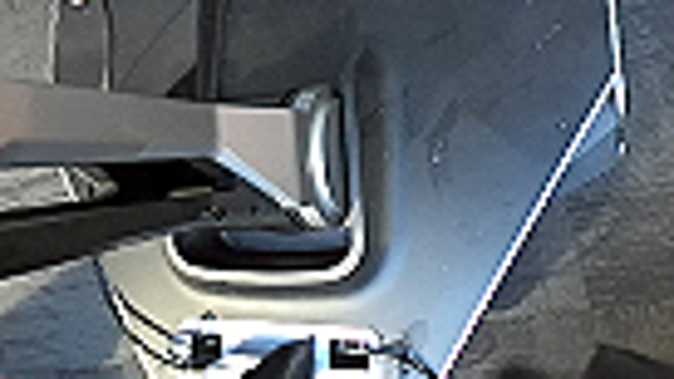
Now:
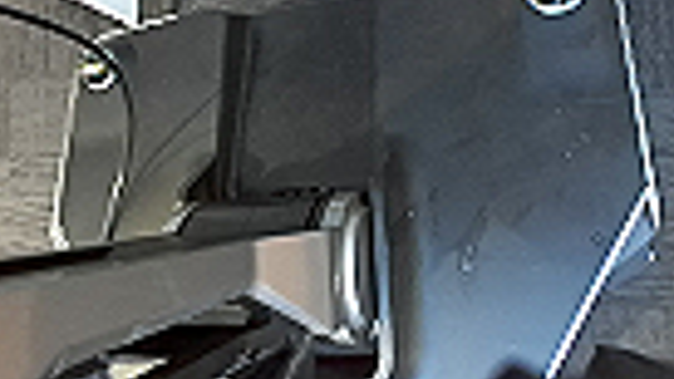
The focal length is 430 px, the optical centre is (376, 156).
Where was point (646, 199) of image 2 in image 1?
[612, 86]
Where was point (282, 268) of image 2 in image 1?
[246, 137]
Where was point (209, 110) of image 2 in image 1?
[187, 17]
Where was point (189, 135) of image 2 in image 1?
[167, 43]
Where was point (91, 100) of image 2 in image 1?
[71, 14]
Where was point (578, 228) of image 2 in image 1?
[545, 117]
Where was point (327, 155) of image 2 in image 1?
[304, 60]
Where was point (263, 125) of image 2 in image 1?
[242, 34]
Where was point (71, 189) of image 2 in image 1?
hidden
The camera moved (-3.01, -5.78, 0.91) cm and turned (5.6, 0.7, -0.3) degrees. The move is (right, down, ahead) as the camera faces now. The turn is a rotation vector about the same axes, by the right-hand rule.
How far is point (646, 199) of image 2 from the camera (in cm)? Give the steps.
Match in image 1: (612, 86)
Lens distortion: small
Corrected for the turn = (612, 86) rotated by (-5.6, -0.7, 0.3) degrees = (603, 130)
Disparity in y = 130 - 199 = -69 px
Pixels from centre = 130 - 156 = -26 px
Depth = (focal length * move down - pixels from centre * move ahead) / disparity = (430 * (-5.78) - (-26) * 0.91) / (-69) = (-2485.4 - (-23.66)) / (-69) = -2461.74 / (-69) = 35.7 cm
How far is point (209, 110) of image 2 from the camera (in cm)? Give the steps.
Match in image 1: (187, 17)
Lens distortion: small
Corrected for the turn = (187, 17) rotated by (-5.6, -0.7, 0.3) degrees = (186, 61)
Disparity in y = 61 - 110 = -49 px
Pixels from centre = 61 - 156 = -95 px
Depth = (focal length * move down - pixels from centre * move ahead) / disparity = (430 * (-5.78) - (-95) * 0.91) / (-49) = (-2485.4 - (-86.45)) / (-49) = -2398.95 / (-49) = 49.0 cm
